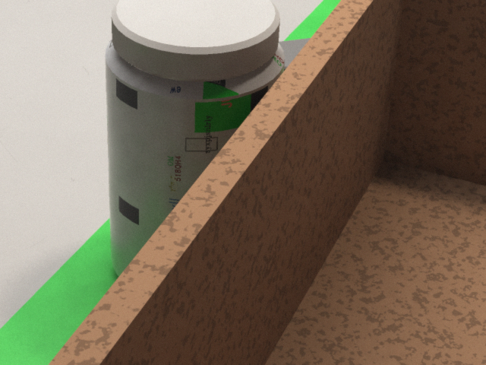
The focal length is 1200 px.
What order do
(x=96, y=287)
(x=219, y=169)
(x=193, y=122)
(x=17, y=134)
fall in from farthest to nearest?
(x=17, y=134) → (x=96, y=287) → (x=193, y=122) → (x=219, y=169)

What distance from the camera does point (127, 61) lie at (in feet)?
1.55

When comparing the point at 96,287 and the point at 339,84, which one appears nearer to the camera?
the point at 339,84

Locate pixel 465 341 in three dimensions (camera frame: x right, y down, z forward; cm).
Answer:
(9.5, 6.8, 51.5)

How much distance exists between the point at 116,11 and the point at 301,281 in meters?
0.14

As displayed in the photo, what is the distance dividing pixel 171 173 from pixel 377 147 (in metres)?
0.15

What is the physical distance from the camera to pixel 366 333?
1.697 ft

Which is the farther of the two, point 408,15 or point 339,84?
point 408,15

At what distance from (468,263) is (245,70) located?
0.528 ft

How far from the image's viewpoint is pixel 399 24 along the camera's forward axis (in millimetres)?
583

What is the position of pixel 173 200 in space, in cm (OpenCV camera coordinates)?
(-2.8, 0.7, 49.3)

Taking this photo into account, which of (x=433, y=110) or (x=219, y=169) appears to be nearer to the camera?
(x=219, y=169)

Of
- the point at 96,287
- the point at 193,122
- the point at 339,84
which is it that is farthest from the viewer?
the point at 96,287

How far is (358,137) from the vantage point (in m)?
0.56

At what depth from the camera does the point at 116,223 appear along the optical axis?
522mm

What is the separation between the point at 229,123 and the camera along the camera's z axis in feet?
1.56

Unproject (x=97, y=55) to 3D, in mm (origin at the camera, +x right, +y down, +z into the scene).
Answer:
(-87, -76, 723)

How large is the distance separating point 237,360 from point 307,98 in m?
0.10

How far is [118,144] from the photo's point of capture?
1.626 ft

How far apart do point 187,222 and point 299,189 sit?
0.11m

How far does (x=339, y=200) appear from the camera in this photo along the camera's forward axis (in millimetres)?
555

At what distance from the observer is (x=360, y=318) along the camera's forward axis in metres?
0.53

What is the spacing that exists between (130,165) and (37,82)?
0.718 feet
